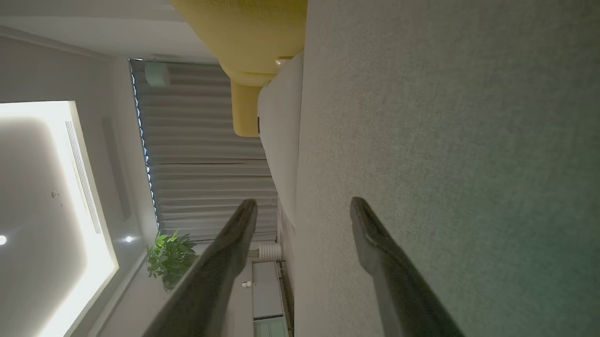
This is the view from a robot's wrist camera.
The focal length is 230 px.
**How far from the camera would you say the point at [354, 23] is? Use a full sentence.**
The point at [354, 23] is at a depth of 19.2 cm.

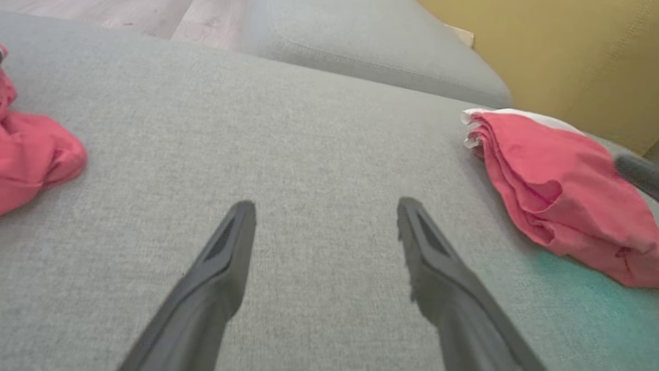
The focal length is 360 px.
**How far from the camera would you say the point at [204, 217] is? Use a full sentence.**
The point at [204, 217] is at a depth of 20.8 cm.

